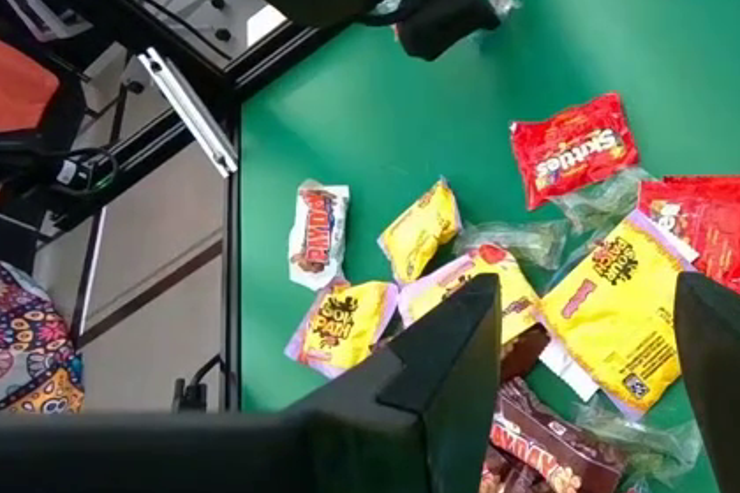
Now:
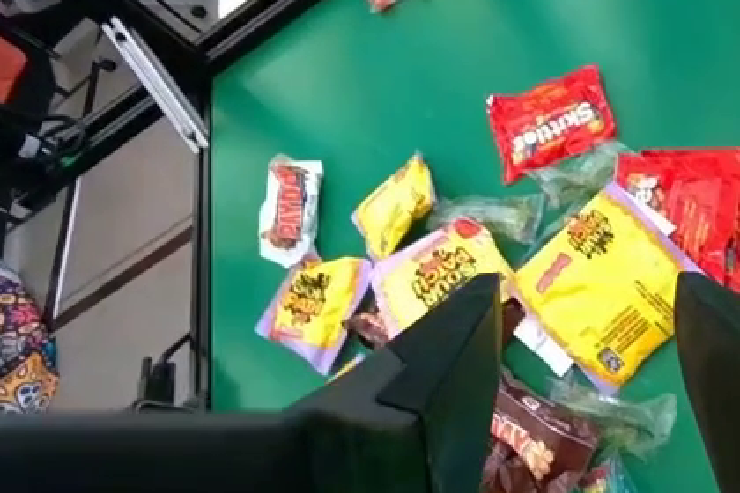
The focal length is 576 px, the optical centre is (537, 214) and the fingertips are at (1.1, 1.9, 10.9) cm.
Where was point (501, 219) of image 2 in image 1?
[525, 244]
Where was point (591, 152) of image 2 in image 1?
[613, 178]
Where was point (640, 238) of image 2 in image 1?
[664, 265]
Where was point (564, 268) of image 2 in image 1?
[589, 294]
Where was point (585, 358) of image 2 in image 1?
[610, 383]
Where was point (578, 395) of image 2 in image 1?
[604, 420]
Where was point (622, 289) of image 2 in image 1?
[646, 316]
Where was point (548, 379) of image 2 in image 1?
[574, 404]
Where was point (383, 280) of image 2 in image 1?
[410, 305]
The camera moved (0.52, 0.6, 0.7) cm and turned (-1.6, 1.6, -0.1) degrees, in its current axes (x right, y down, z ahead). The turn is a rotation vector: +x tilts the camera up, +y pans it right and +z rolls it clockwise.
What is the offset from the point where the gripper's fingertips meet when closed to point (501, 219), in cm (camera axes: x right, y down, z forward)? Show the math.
Match in image 1: (525, 244)
Lens distortion: small
With the camera's turn undone = (525, 244) rotated by (1.6, -1.6, 0.1) degrees = (509, 228)
Disparity in y = 228 - 219 = 9 px, too small to triangulate
Depth by eye ~ 35.6 cm
Right of the camera = (x - centre x) * depth / focal length = (501 - 537) * 35.6 / 576 = -2.2 cm
Down from the camera = (y - centre y) * depth / focal length = (219 - 214) * 35.6 / 576 = 0.3 cm
From the fingertips = (right, down, depth) - fingertips = (-2.2, 0.3, 35.6) - (1.1, 1.9, 10.9) = (-3.3, -1.6, 24.7) cm
Between the fingers? no
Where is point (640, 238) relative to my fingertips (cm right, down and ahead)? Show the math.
Match in image 1: (664, 265)
Lens distortion: small
With the camera's turn undone = (664, 265) rotated by (1.6, -1.6, 0.1) degrees = (647, 249)
Disparity in y = 249 - 238 = 11 px
Pixels from centre = 249 - 214 = 35 px
Depth = (focal length * move down - pixels from centre * move ahead) / disparity = (576 * 0.6 - 35 * 0.7) / 11 = (345.6 - 24.5) / 11 = 321.1 / 11 = 29.2 cm
Right of the camera = (x - centre x) * depth / focal length = (640 - 537) * 29.2 / 576 = 5.2 cm
Down from the camera = (y - centre y) * depth / focal length = (238 - 214) * 29.2 / 576 = 1.2 cm
From the fingertips = (right, down, depth) - fingertips = (5.2, 1.2, 29.2) - (1.1, 1.9, 10.9) = (4.1, -0.7, 18.3) cm
Between the fingers? no
